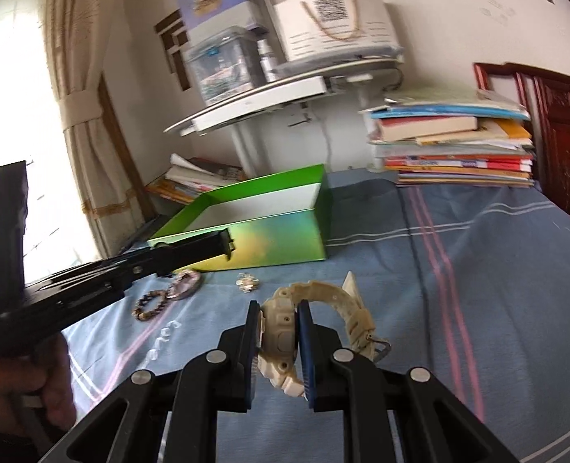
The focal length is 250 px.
A string stretched from the point at [67, 288] to the blue striped bedsheet at [469, 306] would measure 304mm.
The blue striped bedsheet at [469, 306] sits 182mm from the camera.
The point at [467, 288] sits 198mm from the camera.
The distance between the camera and the cream plastic digital watch at [284, 334] comes out to 106mm.
The front-to-back separation from the point at [174, 326] back to the point at [452, 87] is 179mm.
The z-distance from the camera to the point at [190, 348] is 242mm.
From the lens, the point at [67, 288] is about 94mm away.
The distance of the cream plastic digital watch at [284, 334] from the point at [174, 326] is about 236mm.
